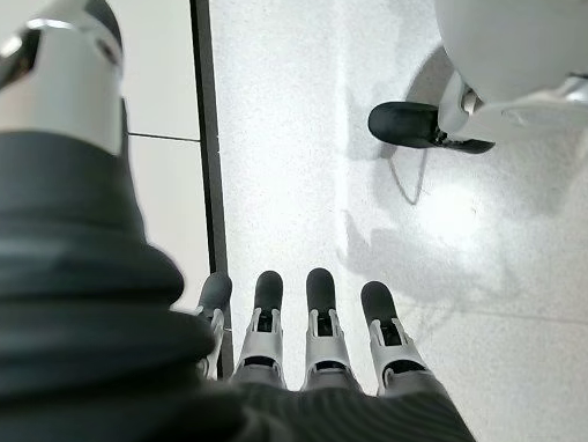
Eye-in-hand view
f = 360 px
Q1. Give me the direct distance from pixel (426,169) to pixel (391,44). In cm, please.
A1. 18.4 cm

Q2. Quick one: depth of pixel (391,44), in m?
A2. 0.522 m

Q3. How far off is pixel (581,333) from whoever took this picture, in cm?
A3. 49.9 cm

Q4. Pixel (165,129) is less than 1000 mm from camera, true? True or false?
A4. true

